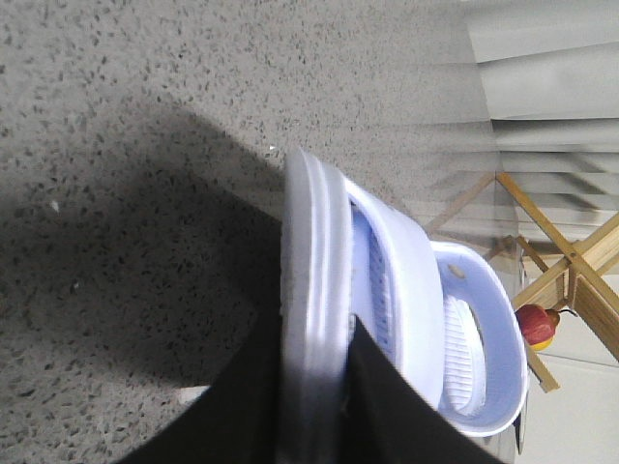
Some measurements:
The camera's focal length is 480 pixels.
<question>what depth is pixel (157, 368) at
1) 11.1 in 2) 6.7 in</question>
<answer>2)</answer>
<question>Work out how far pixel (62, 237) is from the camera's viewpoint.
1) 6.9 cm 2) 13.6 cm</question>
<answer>2)</answer>
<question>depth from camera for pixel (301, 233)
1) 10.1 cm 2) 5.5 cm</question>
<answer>1)</answer>
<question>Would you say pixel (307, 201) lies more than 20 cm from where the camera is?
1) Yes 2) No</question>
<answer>2)</answer>
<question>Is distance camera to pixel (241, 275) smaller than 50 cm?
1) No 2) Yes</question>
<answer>2)</answer>
